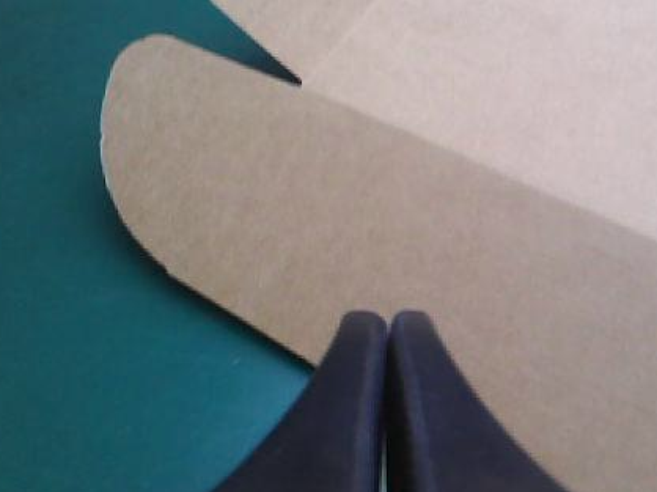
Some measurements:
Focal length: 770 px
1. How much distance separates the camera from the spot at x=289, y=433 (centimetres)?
8.6
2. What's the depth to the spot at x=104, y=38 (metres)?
0.471
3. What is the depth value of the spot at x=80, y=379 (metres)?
0.309
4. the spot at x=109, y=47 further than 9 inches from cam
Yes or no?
yes
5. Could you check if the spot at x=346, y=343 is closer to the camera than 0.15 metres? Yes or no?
yes
